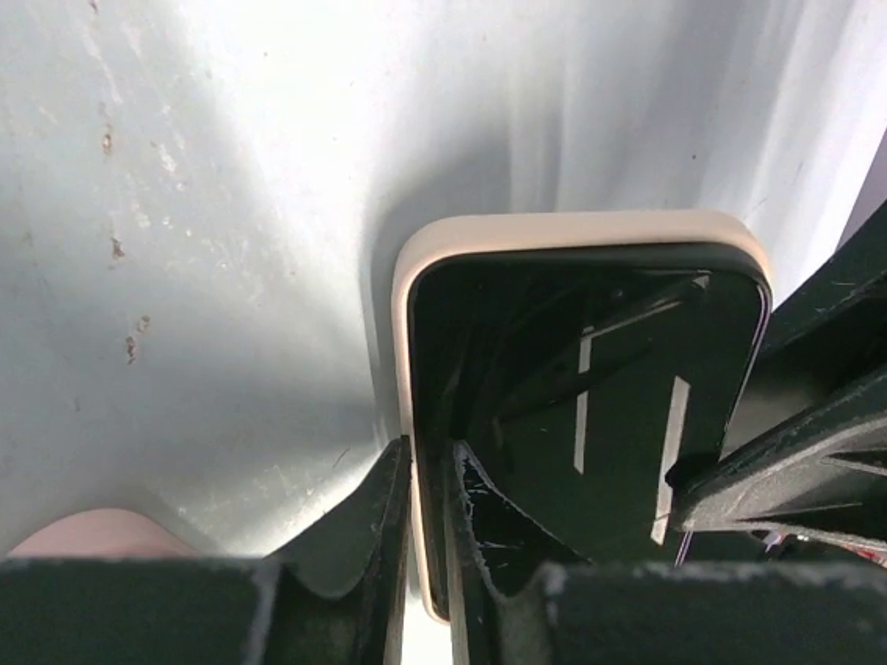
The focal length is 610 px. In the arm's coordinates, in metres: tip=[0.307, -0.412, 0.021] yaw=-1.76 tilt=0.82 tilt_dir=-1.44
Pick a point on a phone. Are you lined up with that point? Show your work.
Phone: pixel (578, 345)
Spot straight below the gripper: (393, 431)
Error right in the picture ≈ 0.025 m
Error up in the picture ≈ 0.031 m
Picture right, in the arm's axes = (cos(yaw), sin(yaw)) = (cos(-1.76), sin(-1.76)) = (-0.188, -0.982)
Picture up, in the arm's axes = (-sin(yaw), cos(yaw)) = (0.982, -0.188)
Move = error right · picture right + error up · picture up = 0.025 · (-0.188, -0.982) + 0.031 · (0.982, -0.188) = (0.026, -0.030) m
Target = tip + move = (0.307, -0.412) + (0.026, -0.030) = (0.333, -0.442) m
Length of the move = √(0.026² + (-0.030)²) = 0.040 m
Lined up (within 0.02 m)? 0.040 ≥ 0.02, so no
